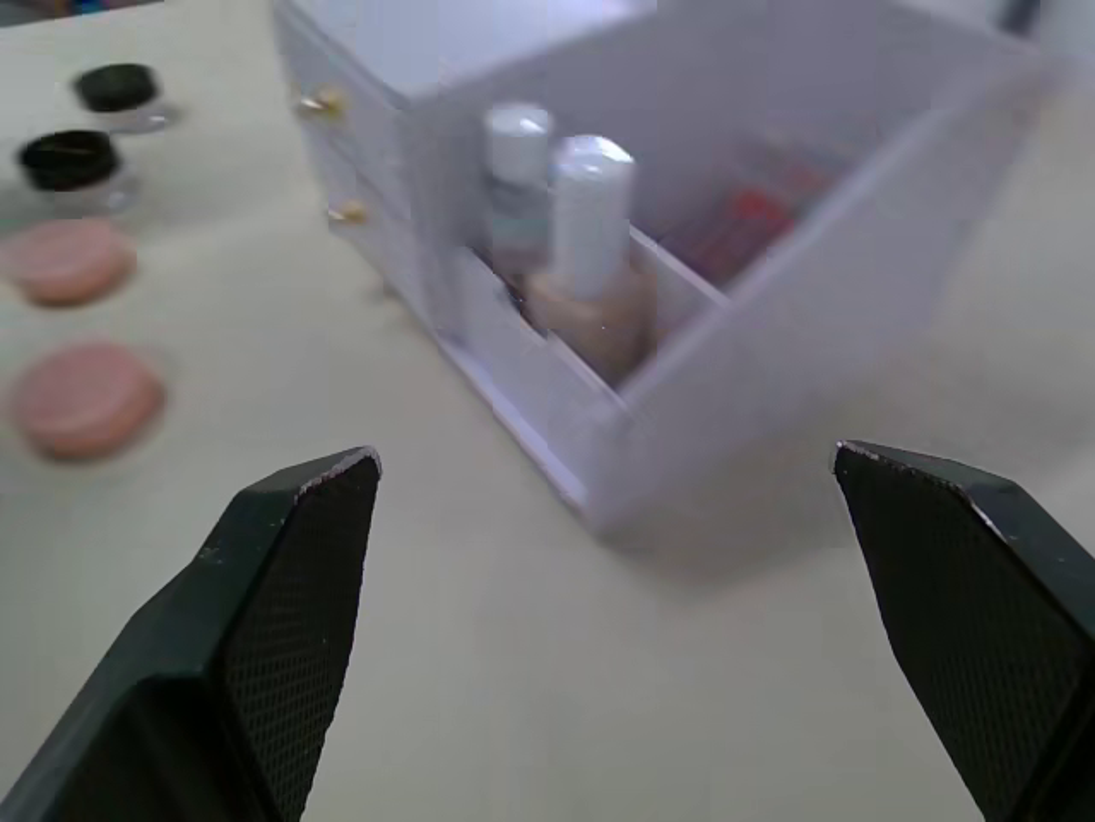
Input: Which of the tan bottle and the gold knob at <325, 103> is at the greater distance from the camera?
Output: the gold knob
Input: how long is the thing, the white cap at <594, 170>
Roughly is fine.
Output: 5 cm
Input: How wide is the white cap at <594, 170>, so I know how far to open the claw? Roughly is fine.
Output: 2 cm
Input: Quick one: depth of the white cap at <594, 170>? Roughly is fine.
Output: 20 cm
